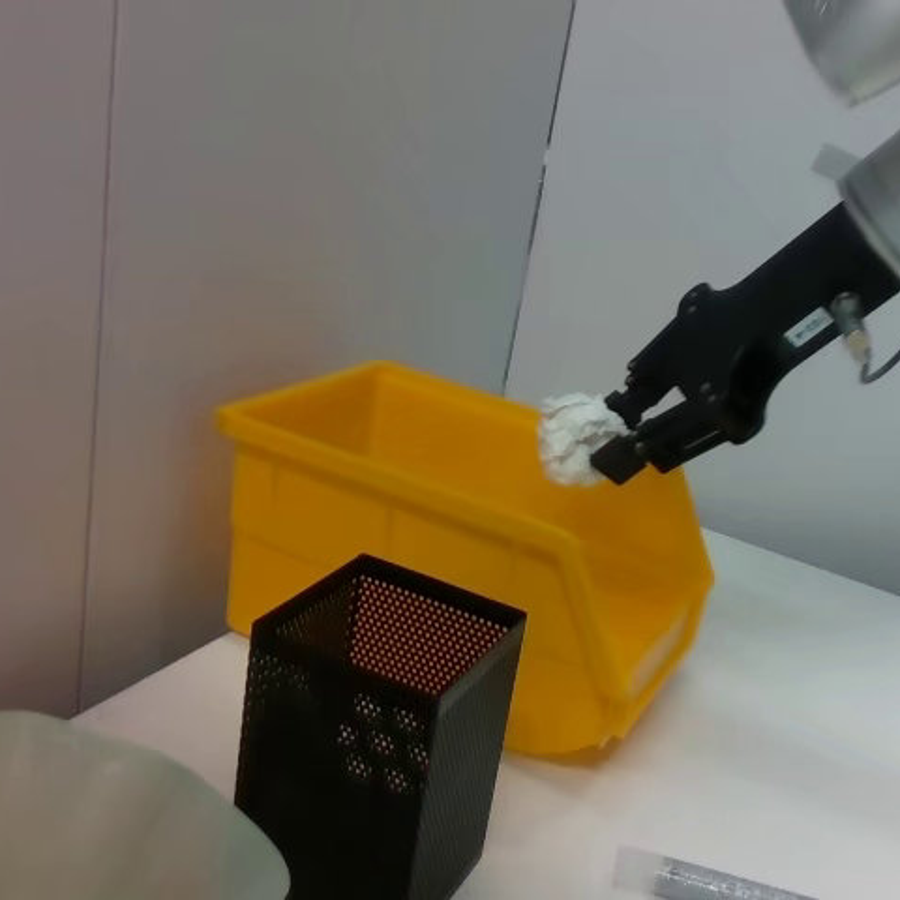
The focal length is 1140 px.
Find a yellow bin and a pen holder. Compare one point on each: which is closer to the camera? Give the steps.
Yellow bin: pixel (426, 501), depth ≈ 48.8 cm
Pen holder: pixel (381, 679), depth ≈ 35.9 cm
Compare the depths: 35.9 < 48.8
Closer to the camera: pen holder
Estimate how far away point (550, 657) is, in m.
0.488
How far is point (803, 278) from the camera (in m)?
0.440
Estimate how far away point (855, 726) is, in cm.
59.8
